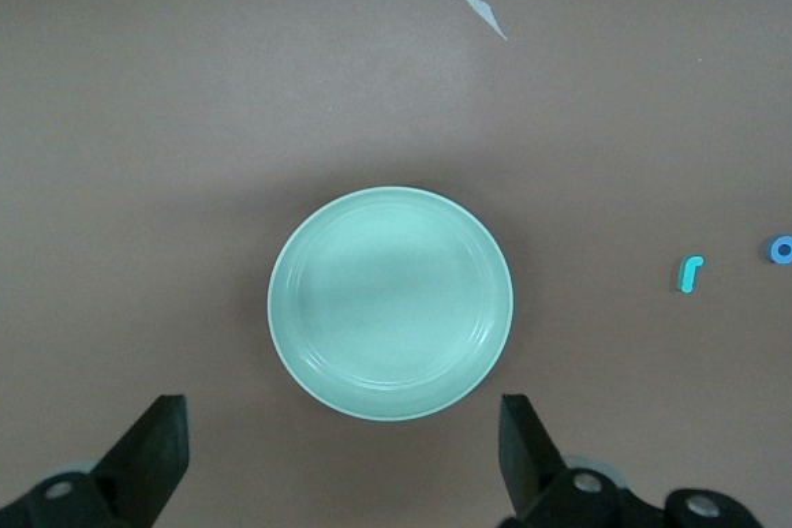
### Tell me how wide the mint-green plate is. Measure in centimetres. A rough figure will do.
Probably around 20 centimeters.

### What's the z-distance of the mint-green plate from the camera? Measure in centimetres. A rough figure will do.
I'd say 45 centimeters.

